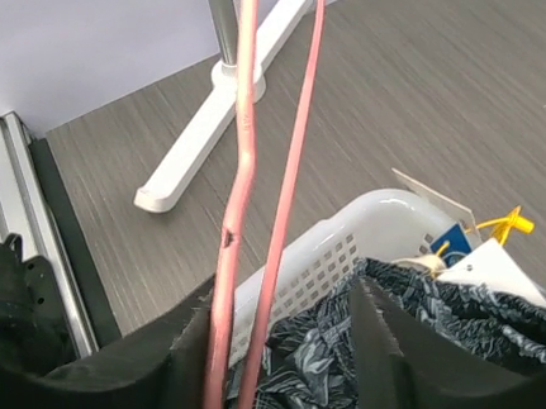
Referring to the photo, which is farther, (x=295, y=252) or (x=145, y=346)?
(x=295, y=252)

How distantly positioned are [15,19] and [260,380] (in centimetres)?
45.8

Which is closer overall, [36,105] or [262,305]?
[262,305]

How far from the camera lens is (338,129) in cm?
52.7

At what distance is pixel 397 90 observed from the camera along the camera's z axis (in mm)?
546

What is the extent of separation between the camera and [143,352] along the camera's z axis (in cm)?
8.2

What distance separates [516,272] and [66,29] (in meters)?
0.513

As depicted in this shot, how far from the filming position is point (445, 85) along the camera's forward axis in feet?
1.773

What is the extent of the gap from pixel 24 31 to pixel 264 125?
269 millimetres

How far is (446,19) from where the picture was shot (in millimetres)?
597

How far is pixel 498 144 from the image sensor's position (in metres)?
0.490

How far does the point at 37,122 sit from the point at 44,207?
0.150 m

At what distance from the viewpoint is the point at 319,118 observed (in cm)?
53.8

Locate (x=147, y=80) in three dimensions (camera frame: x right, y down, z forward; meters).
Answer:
(-0.158, -0.156, 0.643)

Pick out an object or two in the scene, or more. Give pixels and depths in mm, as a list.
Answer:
- rail stand (177, 179): 494 mm
- yellow tag (503, 227): 310 mm

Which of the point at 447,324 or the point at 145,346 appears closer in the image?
the point at 145,346

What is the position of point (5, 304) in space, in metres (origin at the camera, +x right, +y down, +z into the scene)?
(-0.171, 0.064, 0.322)

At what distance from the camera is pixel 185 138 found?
0.520 metres
